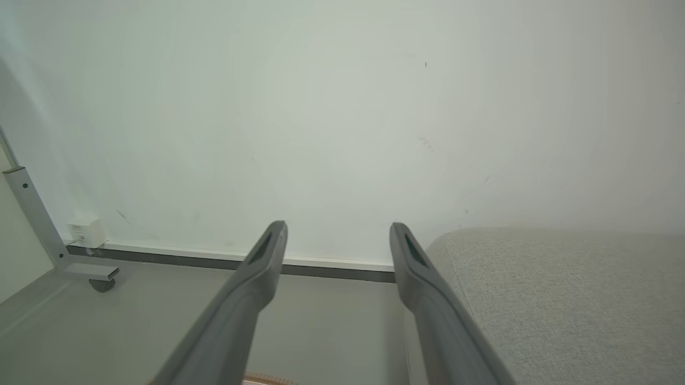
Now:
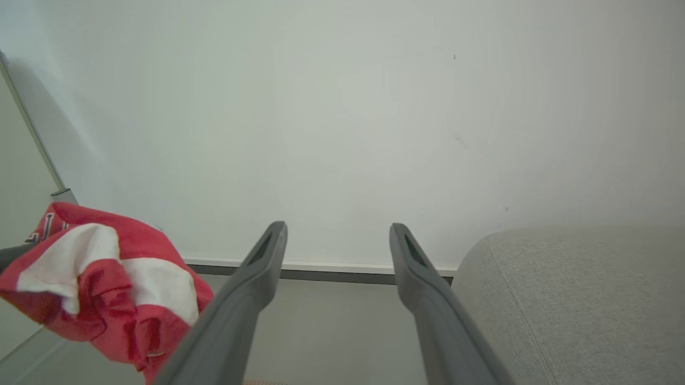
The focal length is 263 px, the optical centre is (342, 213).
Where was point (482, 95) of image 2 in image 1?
[449, 102]
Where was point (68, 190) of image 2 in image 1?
[23, 169]
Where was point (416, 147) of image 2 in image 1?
[385, 147]
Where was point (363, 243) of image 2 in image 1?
[331, 237]
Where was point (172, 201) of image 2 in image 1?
[135, 186]
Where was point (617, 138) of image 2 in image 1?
[566, 151]
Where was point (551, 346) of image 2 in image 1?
[489, 332]
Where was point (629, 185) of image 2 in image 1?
[575, 195]
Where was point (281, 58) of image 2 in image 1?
[257, 48]
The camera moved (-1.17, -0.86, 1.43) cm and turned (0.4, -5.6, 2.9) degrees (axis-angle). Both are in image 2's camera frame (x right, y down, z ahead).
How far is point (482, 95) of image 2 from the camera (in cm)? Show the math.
Match in image 1: (449, 102)
Lens distortion: small
Without the rotation = (449, 102) rotated by (-0.4, 5.6, -2.9) degrees = (474, 93)
Disparity in x = 474 − 482 = -8 px, too small to triangulate
Depth ≈ 52.2 cm
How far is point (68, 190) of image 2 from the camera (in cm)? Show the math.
Match in image 1: (23, 169)
Lens distortion: too large to triangulate
Depth ≈ 68.2 cm
